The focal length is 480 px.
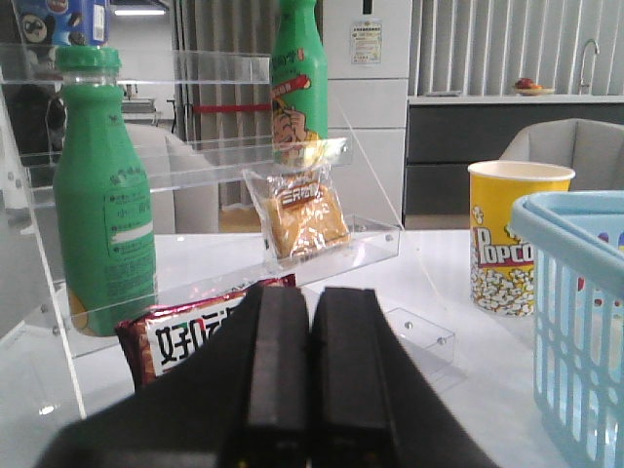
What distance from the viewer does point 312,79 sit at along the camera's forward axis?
20.27 inches

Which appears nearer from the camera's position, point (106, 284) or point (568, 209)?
point (106, 284)

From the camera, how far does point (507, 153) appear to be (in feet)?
5.773

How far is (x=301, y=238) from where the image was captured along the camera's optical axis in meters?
0.469

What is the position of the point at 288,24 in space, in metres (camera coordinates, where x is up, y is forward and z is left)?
(0.199, 0.510, 0.026)

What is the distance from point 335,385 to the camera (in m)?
0.077

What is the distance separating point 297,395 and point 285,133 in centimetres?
47.2

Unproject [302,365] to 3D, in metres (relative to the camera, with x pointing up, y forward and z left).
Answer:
(-0.028, 0.087, 0.002)

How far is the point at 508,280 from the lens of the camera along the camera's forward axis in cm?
58.9

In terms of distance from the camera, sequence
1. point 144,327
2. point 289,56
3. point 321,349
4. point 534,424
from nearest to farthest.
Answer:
point 321,349 → point 144,327 → point 534,424 → point 289,56

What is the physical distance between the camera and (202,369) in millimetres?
80

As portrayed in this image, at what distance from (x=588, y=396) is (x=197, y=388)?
13.56 inches

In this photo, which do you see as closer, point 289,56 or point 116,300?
point 116,300

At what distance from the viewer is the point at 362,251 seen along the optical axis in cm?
50.4

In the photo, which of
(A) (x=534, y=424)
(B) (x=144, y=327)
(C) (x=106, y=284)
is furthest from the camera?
(A) (x=534, y=424)

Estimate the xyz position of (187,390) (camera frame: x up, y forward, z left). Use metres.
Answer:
(-0.027, 0.073, 0.019)

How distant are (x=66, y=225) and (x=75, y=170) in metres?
0.041

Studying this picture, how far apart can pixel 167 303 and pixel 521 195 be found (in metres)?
0.407

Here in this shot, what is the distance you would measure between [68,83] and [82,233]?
0.103m

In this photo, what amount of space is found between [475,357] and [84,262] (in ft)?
1.300

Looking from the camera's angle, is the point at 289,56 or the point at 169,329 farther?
the point at 289,56

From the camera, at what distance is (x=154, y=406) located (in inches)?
2.69

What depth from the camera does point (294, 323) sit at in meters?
0.100
